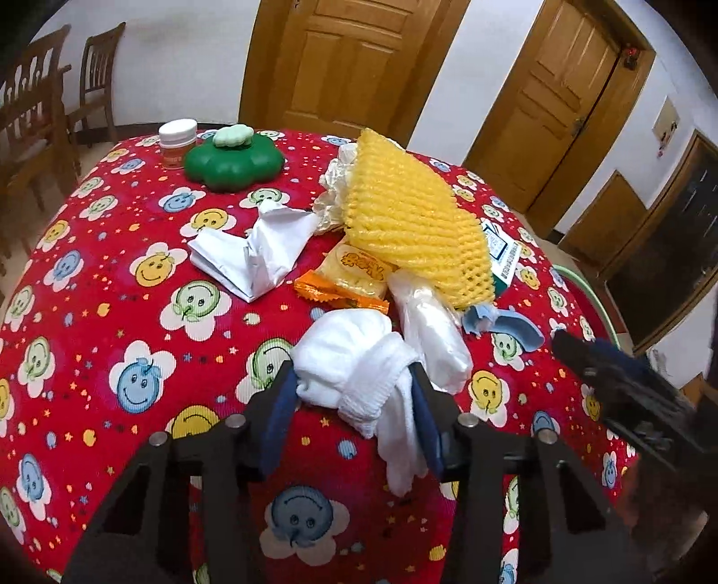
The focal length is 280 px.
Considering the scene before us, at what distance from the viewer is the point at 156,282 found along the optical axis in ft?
0.436

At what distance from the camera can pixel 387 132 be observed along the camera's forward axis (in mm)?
1487

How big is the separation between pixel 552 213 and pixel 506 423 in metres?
2.195

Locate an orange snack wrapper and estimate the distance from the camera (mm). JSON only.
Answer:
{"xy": [355, 279], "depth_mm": 148}

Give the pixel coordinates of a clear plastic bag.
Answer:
[430,333]

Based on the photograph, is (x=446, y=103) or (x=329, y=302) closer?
(x=329, y=302)

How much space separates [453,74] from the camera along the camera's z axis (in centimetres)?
100.4

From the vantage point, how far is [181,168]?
0.683 ft

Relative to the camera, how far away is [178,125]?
18.5cm

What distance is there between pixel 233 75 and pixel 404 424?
1.679 m

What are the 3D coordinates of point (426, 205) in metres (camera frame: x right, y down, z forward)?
(0.040, -0.052, 0.146)

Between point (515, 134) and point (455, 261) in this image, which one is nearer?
point (455, 261)

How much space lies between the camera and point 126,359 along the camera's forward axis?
0.335 ft

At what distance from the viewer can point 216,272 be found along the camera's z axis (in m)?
0.142

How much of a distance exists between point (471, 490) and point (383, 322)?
0.082 meters

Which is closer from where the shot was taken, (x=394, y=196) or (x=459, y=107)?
(x=394, y=196)

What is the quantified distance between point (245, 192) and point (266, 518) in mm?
225

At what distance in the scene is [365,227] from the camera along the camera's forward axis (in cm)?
11.7

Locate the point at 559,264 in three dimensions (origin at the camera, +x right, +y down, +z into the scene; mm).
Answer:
(1519, -244, 1641)
